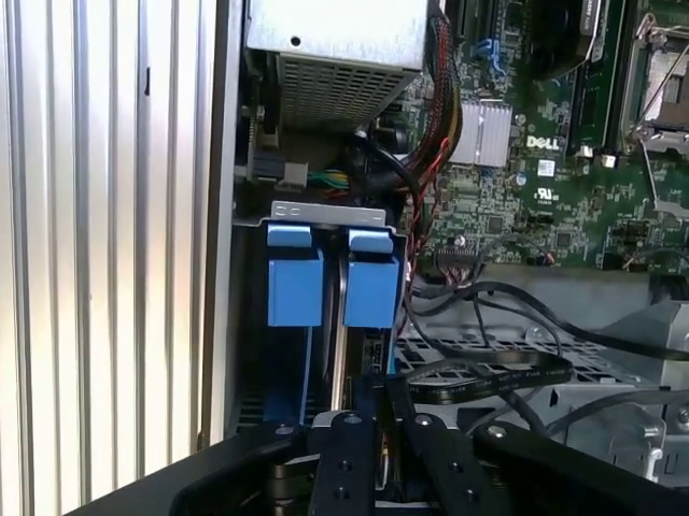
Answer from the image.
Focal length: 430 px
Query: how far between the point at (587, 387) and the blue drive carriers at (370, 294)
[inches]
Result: Around 6.7 inches.
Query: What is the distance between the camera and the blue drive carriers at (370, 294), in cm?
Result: About 16.9 centimetres.
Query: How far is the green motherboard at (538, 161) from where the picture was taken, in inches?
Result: About 12.4 inches from the camera.
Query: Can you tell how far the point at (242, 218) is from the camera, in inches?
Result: About 6.4 inches from the camera.
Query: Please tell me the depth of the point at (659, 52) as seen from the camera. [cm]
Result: Somewhere near 31.6 centimetres.
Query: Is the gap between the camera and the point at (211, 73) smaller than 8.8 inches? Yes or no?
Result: no
